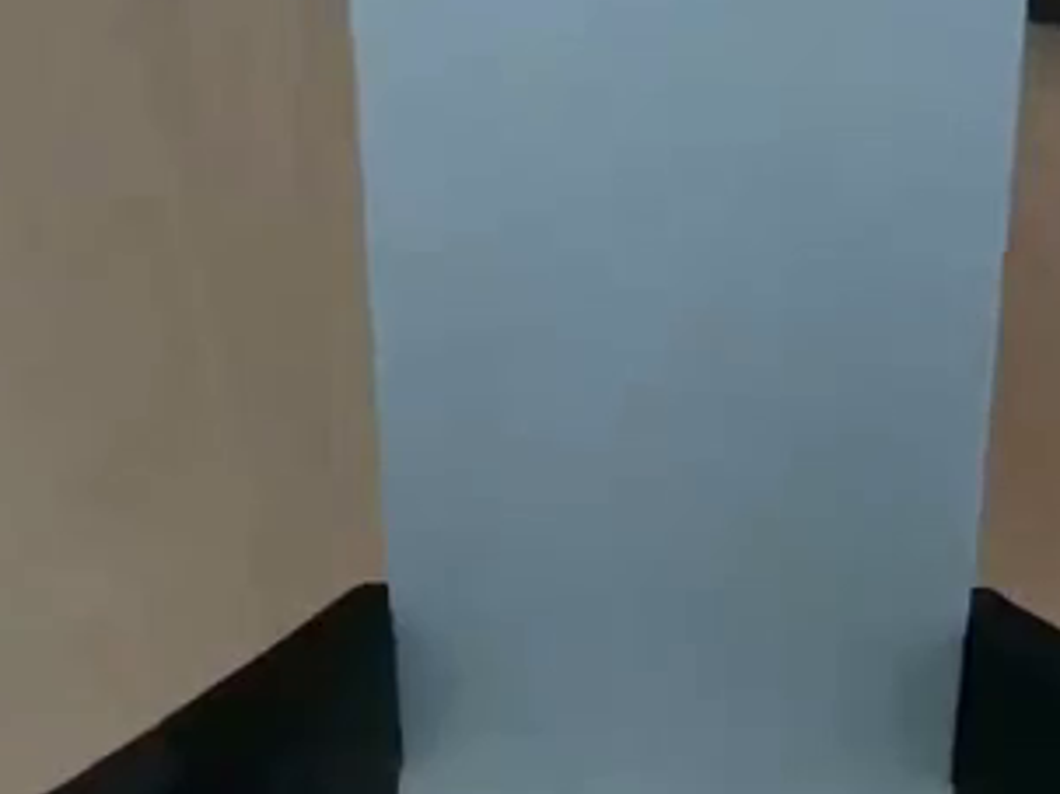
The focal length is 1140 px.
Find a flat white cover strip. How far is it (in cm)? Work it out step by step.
Position in the image: (683, 260)
Edges: (383, 433), (988, 433)
Size in the image = 988 - 383 = 605 px
Real size: about 5.3 cm
Depth = focal length * real size / size in the image = 1140 * 5.3 / 605 = 10.0 cm
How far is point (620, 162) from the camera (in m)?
0.10
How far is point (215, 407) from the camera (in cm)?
17.7
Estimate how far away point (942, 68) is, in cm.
9.3
